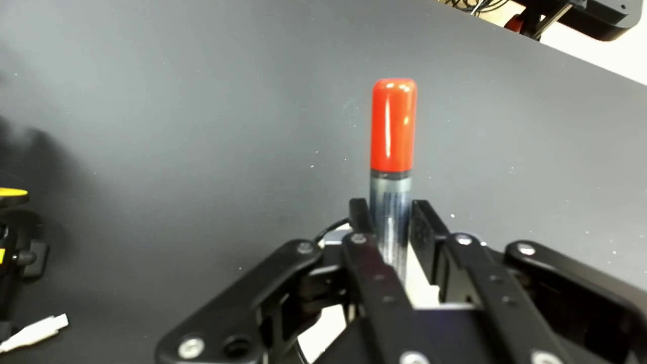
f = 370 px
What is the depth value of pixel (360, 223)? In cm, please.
14.4cm
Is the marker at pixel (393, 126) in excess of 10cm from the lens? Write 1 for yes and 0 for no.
1
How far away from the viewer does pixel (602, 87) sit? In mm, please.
367mm
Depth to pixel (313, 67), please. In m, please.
0.326m
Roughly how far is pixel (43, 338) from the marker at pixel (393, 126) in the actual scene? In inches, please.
9.9in
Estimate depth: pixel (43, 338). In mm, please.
233mm
